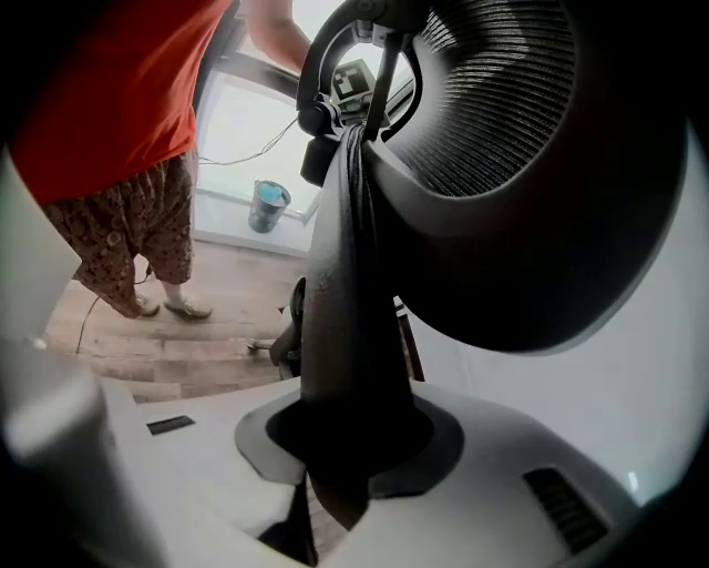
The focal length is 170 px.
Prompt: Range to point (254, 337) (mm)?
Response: Roughly 839 millimetres from the viewpoint.

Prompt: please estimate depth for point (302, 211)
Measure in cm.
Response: Around 129.9 centimetres.

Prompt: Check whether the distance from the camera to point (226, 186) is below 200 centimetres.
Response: Yes.

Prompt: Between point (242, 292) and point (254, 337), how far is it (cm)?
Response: It comes to 28.0 centimetres.

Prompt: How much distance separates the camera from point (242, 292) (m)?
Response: 0.891 metres or so.

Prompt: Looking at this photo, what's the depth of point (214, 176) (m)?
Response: Point (214, 176) sits about 0.812 metres away.

